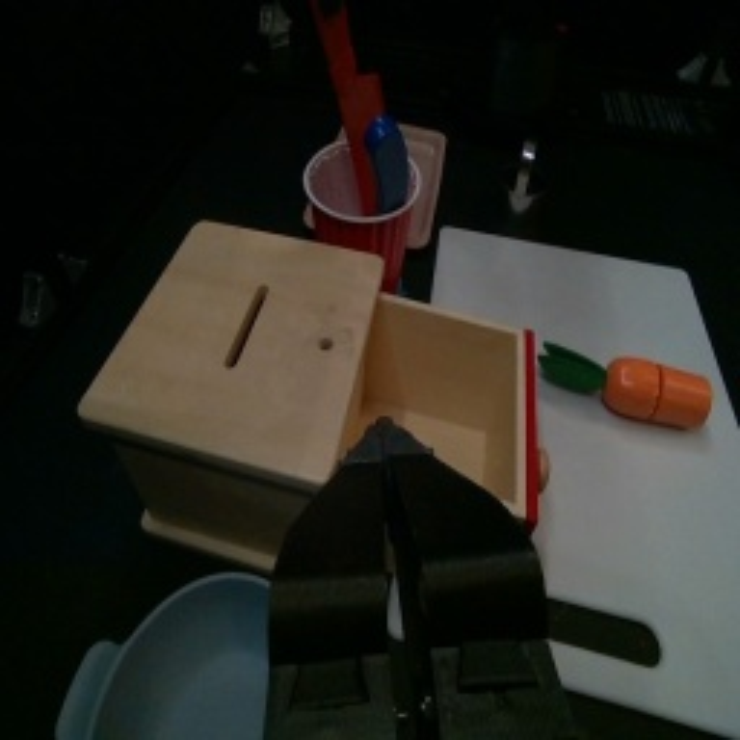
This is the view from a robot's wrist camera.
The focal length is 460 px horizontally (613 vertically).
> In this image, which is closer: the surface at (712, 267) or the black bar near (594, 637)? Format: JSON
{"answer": "black bar near (594, 637)"}
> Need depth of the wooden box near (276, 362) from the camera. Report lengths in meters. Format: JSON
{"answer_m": 0.268}
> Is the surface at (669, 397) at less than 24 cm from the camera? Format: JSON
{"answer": false}
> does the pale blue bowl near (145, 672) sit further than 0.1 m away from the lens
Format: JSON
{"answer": true}
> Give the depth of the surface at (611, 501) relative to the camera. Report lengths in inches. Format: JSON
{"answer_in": 13.5}
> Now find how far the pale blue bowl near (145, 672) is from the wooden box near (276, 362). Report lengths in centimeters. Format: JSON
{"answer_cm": 14.7}
